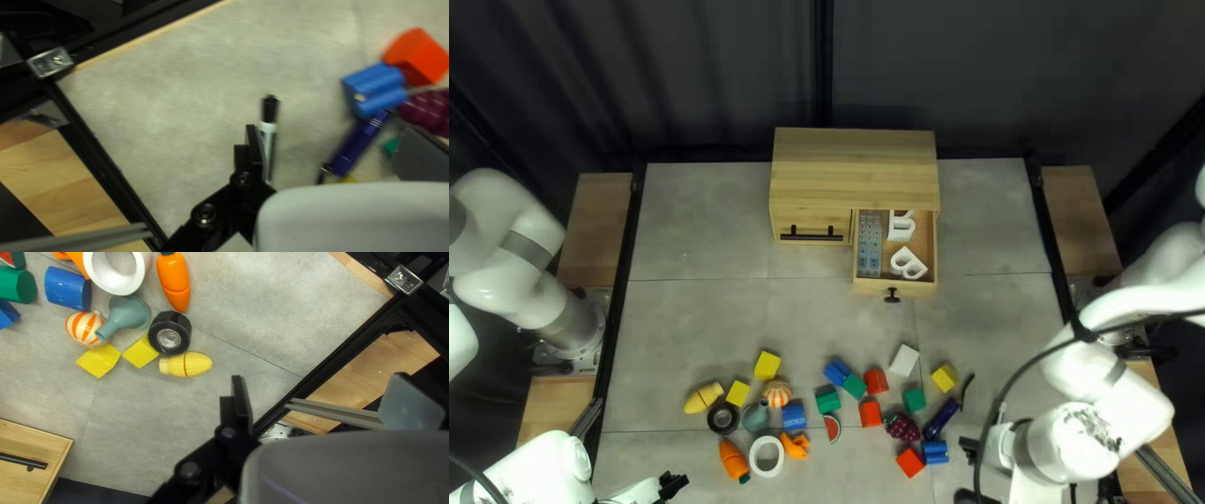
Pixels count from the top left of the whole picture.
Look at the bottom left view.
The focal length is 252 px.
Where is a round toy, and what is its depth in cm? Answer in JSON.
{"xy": [82, 326], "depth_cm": 30.8}
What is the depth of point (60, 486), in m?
0.682
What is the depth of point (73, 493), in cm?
68.5
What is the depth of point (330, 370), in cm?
38.1
